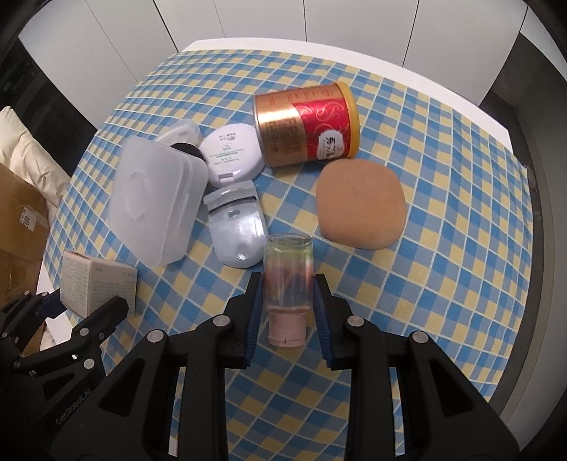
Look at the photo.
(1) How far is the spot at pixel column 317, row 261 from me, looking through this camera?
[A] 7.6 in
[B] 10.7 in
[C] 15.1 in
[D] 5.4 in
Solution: [D] 5.4 in
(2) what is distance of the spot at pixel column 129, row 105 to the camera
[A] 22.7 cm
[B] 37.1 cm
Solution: [A] 22.7 cm
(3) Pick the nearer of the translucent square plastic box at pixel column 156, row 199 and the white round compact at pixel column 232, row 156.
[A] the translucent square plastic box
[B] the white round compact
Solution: [A] the translucent square plastic box
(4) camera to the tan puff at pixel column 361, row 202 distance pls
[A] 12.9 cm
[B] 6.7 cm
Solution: [A] 12.9 cm
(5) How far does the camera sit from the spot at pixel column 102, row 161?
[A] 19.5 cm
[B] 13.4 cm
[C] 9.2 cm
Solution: [A] 19.5 cm
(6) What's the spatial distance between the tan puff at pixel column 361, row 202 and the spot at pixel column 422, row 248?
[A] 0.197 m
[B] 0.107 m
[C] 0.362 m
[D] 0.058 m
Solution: [D] 0.058 m
